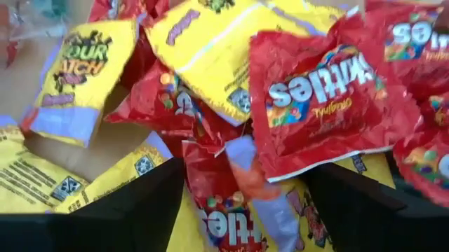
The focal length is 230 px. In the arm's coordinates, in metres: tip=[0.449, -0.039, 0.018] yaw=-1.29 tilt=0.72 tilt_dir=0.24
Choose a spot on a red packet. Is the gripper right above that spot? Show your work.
Red packet: at (213, 209)
Going straight down, the gripper lands at: (247, 167)
Offset right in the image ≈ -0.016 m
Offset up in the image ≈ -0.018 m
Image right, in the arm's axes = (cos(yaw), sin(yaw)) = (cos(-1.29), sin(-1.29)) = (0.277, -0.961)
Image up, in the arm's axes = (-sin(yaw), cos(yaw)) = (0.961, 0.277)
Move = offset right · image right + offset up · image up = -0.016 · (0.277, -0.961) + (-0.018) · (0.961, 0.277) = (-0.022, 0.010) m
New position = tip + move = (0.449, -0.039) + (-0.022, 0.010) = (0.427, -0.029) m
Distance to move = √((-0.022)² + 0.010²) = 0.024 m
Lined up (within 0.02 m)? 0.024 ≥ 0.02, so no
